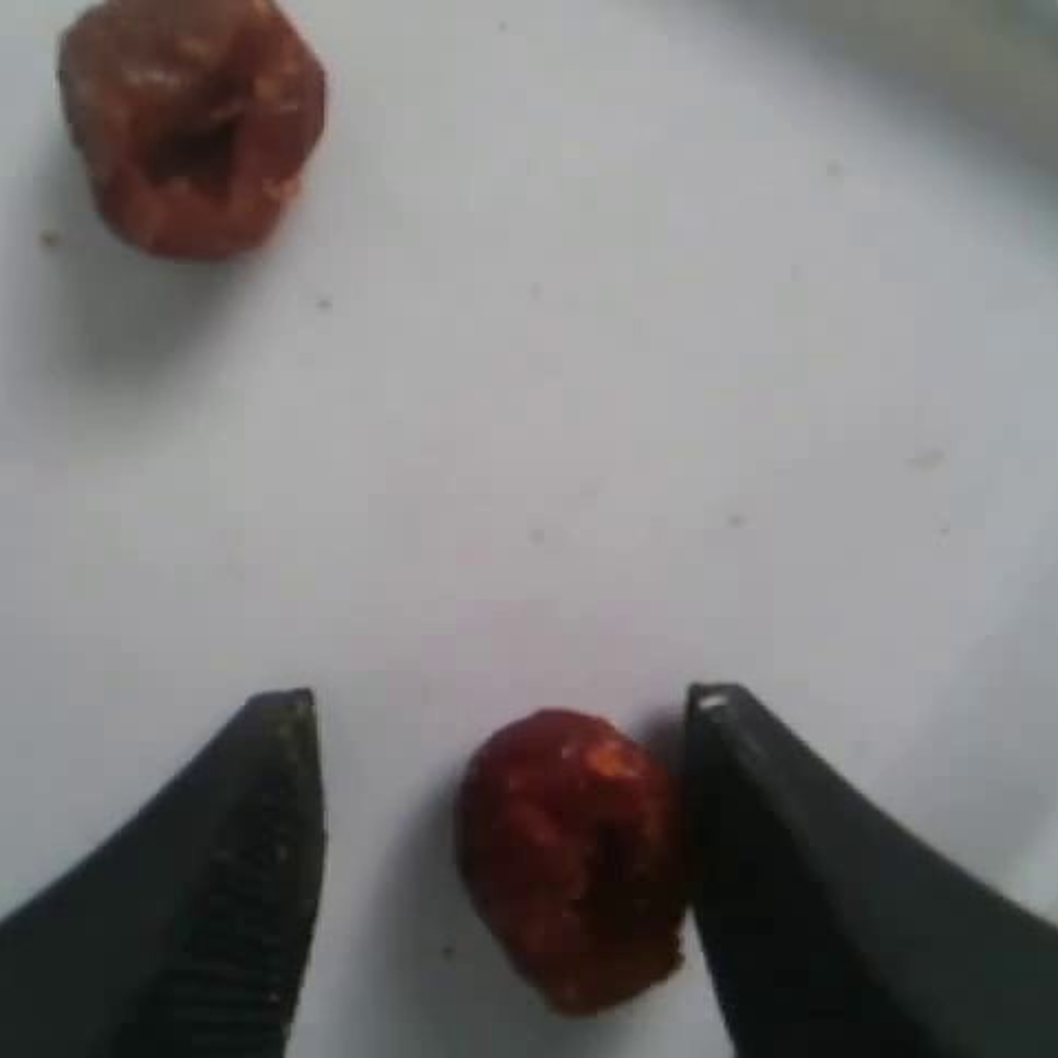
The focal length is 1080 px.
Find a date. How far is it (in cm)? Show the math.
Location: (574, 856)
Endpoints: (462, 872), (683, 850)
Span in the image = sqrt((683 - 462)^2 + (872 - 850)^2) = 222 px
Physical span ≈ 2.4 cm
Depth = focal length * physical span / span in the image = 1080 * 2.4 / 222 = 11.7 cm
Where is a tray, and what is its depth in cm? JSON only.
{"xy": [668, 331], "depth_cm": 11.7}
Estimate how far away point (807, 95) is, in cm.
11.2
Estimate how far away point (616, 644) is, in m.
0.123
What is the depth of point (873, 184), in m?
0.114
